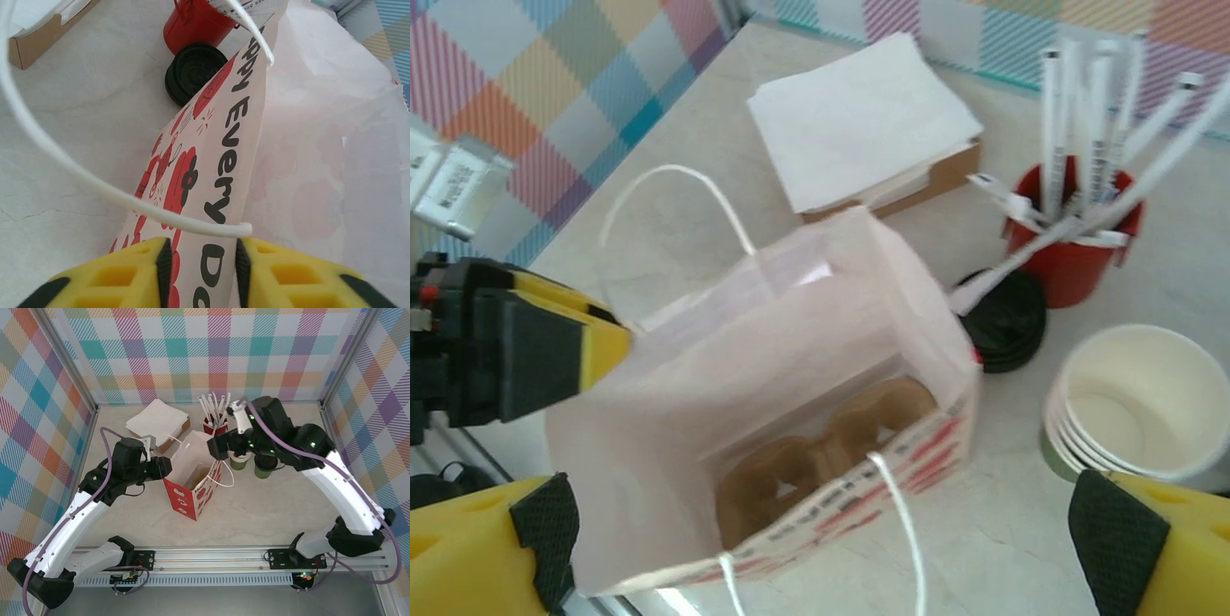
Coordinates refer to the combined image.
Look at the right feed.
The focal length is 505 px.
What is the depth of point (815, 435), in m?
0.473
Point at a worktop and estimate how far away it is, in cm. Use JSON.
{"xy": [999, 527], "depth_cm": 42.7}
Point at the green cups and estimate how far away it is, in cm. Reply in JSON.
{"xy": [1135, 386], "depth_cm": 33.4}
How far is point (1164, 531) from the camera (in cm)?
6.9
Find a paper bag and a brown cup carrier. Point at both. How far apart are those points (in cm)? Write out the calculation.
Paper bag: pixel (796, 332), depth ~ 37.8 cm
Brown cup carrier: pixel (806, 468), depth ~ 45.9 cm
Difference across the image ~ 12.8 cm
Depth difference = 45.9 - 37.8 = 8.1 cm
Total distance = sqrt(difference across the image**2 + depth difference**2) = sqrt(12.8**2 + 8.1**2) = 15.1 cm
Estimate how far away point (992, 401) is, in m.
0.472
